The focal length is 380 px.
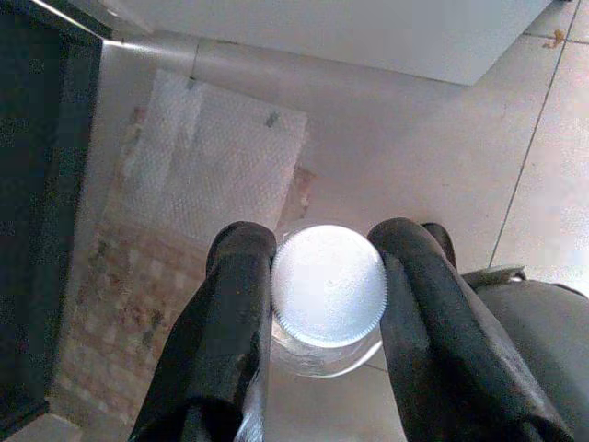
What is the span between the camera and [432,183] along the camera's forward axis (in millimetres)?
621

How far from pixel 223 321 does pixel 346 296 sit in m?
0.032

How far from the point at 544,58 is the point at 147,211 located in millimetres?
748

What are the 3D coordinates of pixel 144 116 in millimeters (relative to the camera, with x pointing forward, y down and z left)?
(720, -198, 294)

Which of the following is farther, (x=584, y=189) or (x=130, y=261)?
(x=130, y=261)

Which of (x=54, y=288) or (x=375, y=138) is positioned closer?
(x=375, y=138)

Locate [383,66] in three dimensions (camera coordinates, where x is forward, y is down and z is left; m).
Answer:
(0.560, -0.230, -0.134)

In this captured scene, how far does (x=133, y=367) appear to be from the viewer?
770 millimetres

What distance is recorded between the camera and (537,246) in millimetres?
594

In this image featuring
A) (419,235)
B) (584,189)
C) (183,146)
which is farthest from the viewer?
(183,146)

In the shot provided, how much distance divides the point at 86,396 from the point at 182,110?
25.41 inches

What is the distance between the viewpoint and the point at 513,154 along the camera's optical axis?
1.949 ft

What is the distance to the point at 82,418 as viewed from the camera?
805mm

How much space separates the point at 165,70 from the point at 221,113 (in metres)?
0.142

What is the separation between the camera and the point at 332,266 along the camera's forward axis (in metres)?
0.086

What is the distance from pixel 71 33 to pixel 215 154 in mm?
321

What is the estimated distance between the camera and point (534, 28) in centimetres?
57.8

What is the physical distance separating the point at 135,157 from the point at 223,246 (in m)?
0.722

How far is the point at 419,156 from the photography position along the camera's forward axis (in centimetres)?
62.3

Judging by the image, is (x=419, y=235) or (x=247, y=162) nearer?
(x=419, y=235)

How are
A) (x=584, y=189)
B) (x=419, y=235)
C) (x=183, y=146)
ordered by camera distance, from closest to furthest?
(x=419, y=235), (x=584, y=189), (x=183, y=146)

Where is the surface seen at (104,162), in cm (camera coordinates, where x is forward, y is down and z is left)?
(74.5, -11.2, 38.4)

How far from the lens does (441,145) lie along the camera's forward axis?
61.5 cm
